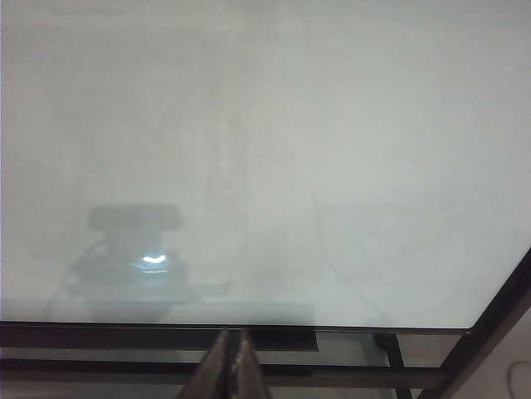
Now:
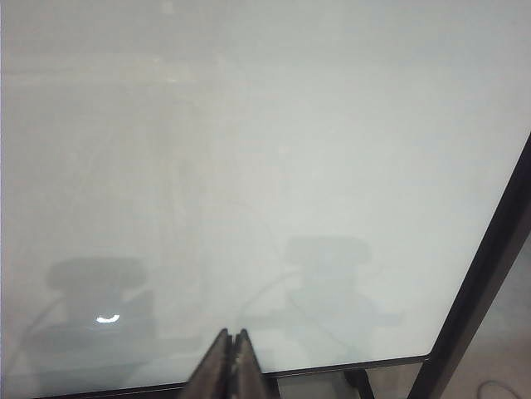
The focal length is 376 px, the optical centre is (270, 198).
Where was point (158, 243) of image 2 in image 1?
[201, 191]
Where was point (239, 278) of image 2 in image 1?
[277, 233]
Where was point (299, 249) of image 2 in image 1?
[340, 210]
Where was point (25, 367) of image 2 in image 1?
[73, 296]
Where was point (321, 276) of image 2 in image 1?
[361, 239]
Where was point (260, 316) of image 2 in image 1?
[295, 272]
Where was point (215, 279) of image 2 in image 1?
[253, 232]
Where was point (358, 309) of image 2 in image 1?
[395, 276]
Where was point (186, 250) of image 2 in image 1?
[227, 201]
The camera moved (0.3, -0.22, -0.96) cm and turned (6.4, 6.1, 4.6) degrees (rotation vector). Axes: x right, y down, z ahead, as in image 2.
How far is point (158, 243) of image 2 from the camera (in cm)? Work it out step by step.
Same point in image 1: (201, 191)
Lens distortion: small
Corrected for the turn = (201, 191) rotated by (-6.4, -6.1, -4.6) degrees = (160, 241)
Disparity in x = 160 − 158 = 2 px, too small to triangulate
Estimated depth ≈ 35.8 cm
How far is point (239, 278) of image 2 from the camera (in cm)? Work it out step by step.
Same point in image 1: (277, 233)
Lens distortion: small
Corrected for the turn = (277, 233) rotated by (-6.4, -6.1, -4.6) degrees = (241, 277)
Disparity in x = 241 − 239 = 2 px, too small to triangulate
Estimated depth ≈ 40.1 cm
